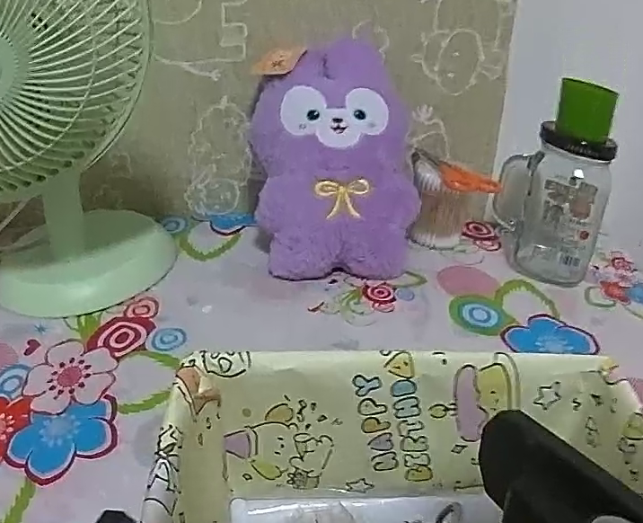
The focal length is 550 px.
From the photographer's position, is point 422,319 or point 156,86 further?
point 156,86

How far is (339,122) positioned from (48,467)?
1.115 feet

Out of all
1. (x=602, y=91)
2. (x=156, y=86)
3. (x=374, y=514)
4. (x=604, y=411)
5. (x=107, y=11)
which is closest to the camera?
(x=604, y=411)

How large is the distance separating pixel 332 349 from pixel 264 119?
8.29 inches

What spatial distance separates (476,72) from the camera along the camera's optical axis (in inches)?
21.02

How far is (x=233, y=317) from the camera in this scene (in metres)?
0.41

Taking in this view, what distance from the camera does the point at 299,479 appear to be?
242 millimetres

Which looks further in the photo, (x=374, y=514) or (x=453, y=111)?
(x=453, y=111)

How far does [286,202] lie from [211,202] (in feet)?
0.52

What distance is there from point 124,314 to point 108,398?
0.321 feet

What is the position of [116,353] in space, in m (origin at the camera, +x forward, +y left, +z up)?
(0.371, 0.146, -0.062)

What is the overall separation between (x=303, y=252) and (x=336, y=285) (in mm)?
39

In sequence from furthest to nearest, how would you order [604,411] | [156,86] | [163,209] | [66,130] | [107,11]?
[163,209], [156,86], [66,130], [107,11], [604,411]

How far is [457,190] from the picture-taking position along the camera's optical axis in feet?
1.54

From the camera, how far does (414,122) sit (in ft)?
1.83

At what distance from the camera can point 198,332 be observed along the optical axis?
39.6 centimetres

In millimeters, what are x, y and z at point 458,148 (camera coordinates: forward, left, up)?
(572, -144, 124)

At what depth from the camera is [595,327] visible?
42.9cm

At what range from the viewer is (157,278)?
45.7 centimetres

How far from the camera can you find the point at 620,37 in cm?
51.4

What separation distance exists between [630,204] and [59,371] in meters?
0.64

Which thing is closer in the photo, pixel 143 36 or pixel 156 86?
pixel 143 36

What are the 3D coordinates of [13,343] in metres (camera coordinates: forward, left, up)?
(0.373, 0.235, -0.054)
